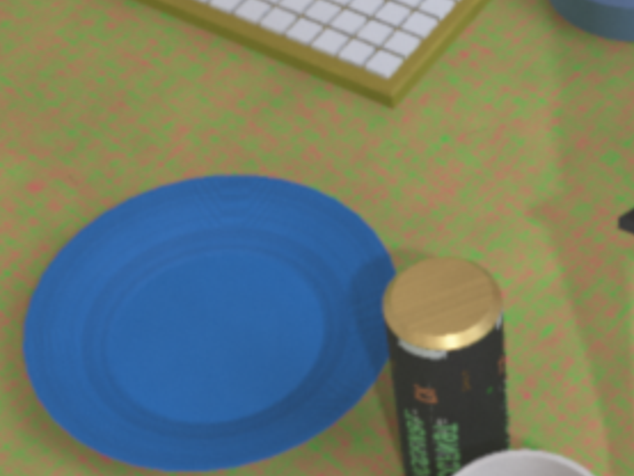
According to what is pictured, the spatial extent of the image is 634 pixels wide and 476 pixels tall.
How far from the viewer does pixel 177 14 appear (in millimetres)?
1194

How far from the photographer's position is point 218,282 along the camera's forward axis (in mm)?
1051

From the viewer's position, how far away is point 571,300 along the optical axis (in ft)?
3.354

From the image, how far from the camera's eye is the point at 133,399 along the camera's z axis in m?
1.006

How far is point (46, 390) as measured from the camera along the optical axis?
3.263 feet
